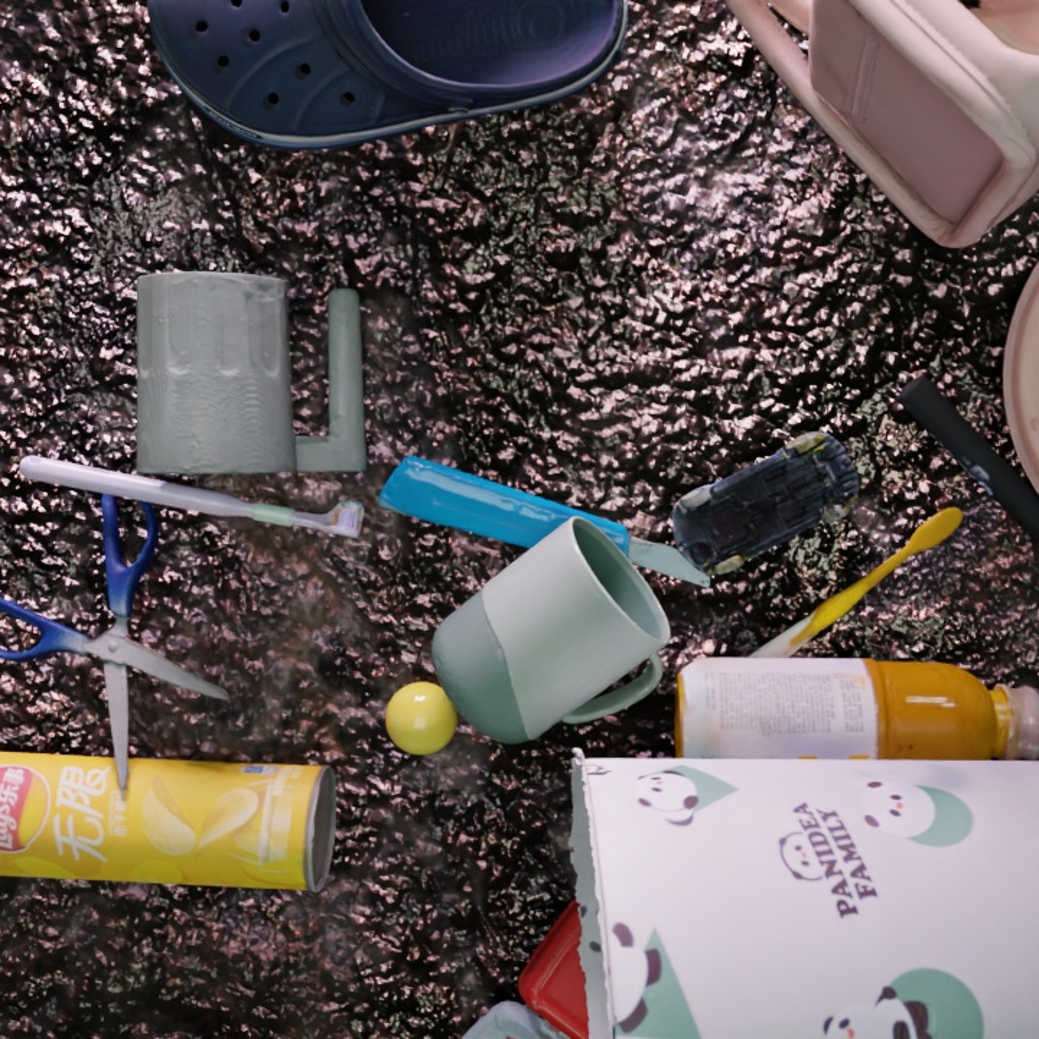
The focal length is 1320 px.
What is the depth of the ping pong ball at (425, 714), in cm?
73.8
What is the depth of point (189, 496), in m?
0.72
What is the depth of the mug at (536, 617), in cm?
71.1
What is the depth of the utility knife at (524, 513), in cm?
73.7
